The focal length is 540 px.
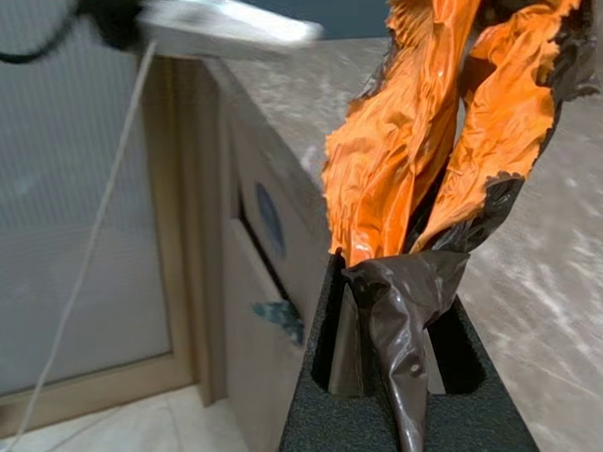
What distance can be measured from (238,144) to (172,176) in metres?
0.242

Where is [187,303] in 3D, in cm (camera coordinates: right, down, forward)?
(-23.6, 16.2, 111.1)

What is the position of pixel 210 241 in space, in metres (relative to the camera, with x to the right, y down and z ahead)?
(-0.160, 0.029, 0.948)

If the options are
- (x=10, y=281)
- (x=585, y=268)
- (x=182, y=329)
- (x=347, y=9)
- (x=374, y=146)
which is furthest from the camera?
(x=182, y=329)

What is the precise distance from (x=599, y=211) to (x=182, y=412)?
1042 millimetres

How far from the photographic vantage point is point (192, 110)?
800 millimetres

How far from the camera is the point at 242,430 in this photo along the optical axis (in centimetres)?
116.1

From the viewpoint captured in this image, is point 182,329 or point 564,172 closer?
point 564,172

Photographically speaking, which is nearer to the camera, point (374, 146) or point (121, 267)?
point (374, 146)

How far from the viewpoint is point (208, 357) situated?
1141 mm

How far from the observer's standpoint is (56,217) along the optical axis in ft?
3.003

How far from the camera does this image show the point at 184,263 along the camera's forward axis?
1.043 metres

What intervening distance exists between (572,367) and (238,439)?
3.304 ft

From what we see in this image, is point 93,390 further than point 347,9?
Yes

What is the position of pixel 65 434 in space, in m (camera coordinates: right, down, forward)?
(-0.505, 0.449, 1.151)

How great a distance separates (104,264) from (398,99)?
98.5 cm

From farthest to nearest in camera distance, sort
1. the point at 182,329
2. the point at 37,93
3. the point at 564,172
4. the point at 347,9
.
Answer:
1. the point at 182,329
2. the point at 37,93
3. the point at 347,9
4. the point at 564,172

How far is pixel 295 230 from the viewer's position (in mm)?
580

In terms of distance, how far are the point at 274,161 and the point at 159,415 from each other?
920mm

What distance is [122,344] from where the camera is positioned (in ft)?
3.715

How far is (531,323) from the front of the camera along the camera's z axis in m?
0.308

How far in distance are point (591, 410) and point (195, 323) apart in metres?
0.935

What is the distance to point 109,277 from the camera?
1.023m
